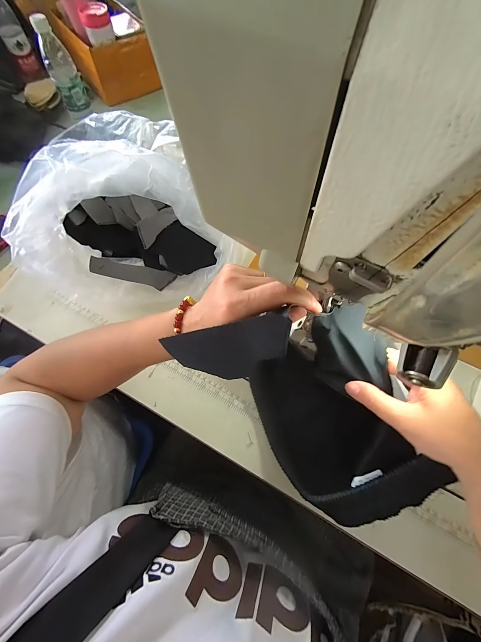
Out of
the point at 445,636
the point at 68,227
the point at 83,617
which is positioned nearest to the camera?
the point at 83,617

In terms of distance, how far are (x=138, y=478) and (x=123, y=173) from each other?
53.5 centimetres

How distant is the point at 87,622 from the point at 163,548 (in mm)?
67

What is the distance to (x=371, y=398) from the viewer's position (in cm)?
24.4

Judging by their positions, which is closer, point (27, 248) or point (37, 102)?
point (27, 248)

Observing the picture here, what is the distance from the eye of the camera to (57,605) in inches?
6.99

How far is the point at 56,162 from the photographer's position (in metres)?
0.346

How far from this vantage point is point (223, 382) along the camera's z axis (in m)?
0.426

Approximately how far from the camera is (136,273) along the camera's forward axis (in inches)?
17.63

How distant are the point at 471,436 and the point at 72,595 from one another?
30.6cm

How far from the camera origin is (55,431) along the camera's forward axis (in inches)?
10.62

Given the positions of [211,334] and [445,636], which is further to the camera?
[445,636]

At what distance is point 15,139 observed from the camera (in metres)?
0.693

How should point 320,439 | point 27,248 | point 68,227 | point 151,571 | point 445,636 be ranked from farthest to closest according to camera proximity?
point 445,636, point 68,227, point 27,248, point 320,439, point 151,571

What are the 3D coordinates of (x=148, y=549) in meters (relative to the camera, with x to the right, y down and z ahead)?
(-0.078, 0.192, 0.229)

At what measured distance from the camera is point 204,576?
0.748 ft

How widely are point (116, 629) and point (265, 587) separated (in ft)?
0.404

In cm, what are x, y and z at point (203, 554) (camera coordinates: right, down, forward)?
(-3.2, 20.6, 24.0)

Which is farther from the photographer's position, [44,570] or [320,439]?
[320,439]

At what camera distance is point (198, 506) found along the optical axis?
29.2cm

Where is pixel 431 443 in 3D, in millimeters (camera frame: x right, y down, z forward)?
(152, 98, 216)

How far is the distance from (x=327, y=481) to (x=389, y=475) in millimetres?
84

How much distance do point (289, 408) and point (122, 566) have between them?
221 mm
